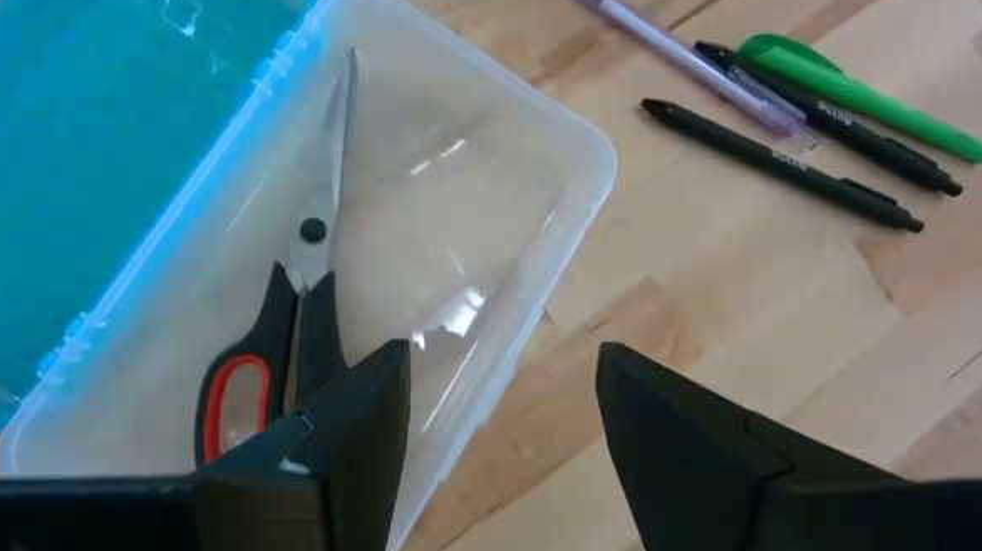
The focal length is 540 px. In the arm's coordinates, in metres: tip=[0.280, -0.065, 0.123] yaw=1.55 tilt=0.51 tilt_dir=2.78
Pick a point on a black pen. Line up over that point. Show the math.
Black pen: at (843, 191)
Going straight down, the gripper lands at: (427, 353)
Gap right in the image: about 0.196 m
Gap up in the image: about 0.075 m
Image right, in the arm's axes = (cos(yaw), sin(yaw)) = (cos(1.55), sin(1.55)) = (0.021, 1.000)
Image up, in the arm's axes = (-sin(yaw), cos(yaw)) = (-1.000, 0.021)
Move = gap right * image right + gap up * image up = 0.196 * (0.021, 1.000) + 0.075 * (-1.000, 0.021) = (-0.071, 0.198) m
Target = tip + move = (0.280, -0.065) + (-0.071, 0.198) = (0.209, 0.133) m
Length of the move = sqrt((-0.071)^2 + 0.198^2) = 0.210 m
Already lined up (within 0.02 m)? 0.210 >= 0.02, so no
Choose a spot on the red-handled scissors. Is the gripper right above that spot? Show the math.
Red-handled scissors: at (300, 295)
Going straight down, the gripper lands at: (427, 353)
Gap right in the image: about -0.054 m
Gap up in the image: about 0.024 m
Image right, in the arm's axes = (cos(yaw), sin(yaw)) = (cos(1.55), sin(1.55)) = (0.021, 1.000)
Image up, in the arm's axes = (-sin(yaw), cos(yaw)) = (-1.000, 0.021)
Move = gap right * image right + gap up * image up = -0.054 * (0.021, 1.000) + 0.024 * (-1.000, 0.021) = (-0.025, -0.053) m
Target = tip + move = (0.280, -0.065) + (-0.025, -0.053) = (0.255, -0.118) m
Length of the move = sqrt((-0.025)^2 + (-0.053)^2) = 0.059 m
Lined up (within 0.02 m)? 0.059 >= 0.02, so no
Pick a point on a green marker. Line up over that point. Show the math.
Green marker: at (776, 52)
Going straight down, the gripper lands at: (427, 353)
Gap right in the image: about 0.167 m
Gap up in the image: about 0.144 m
Image right, in the arm's axes = (cos(yaw), sin(yaw)) = (cos(1.55), sin(1.55)) = (0.021, 1.000)
Image up, in the arm's axes = (-sin(yaw), cos(yaw)) = (-1.000, 0.021)
Move = gap right * image right + gap up * image up = 0.167 * (0.021, 1.000) + 0.144 * (-1.000, 0.021) = (-0.140, 0.170) m
Target = tip + move = (0.280, -0.065) + (-0.140, 0.170) = (0.140, 0.105) m
Length of the move = sqrt((-0.140)^2 + 0.170^2) = 0.220 m
Already lined up (within 0.02 m)? 0.220 >= 0.02, so no
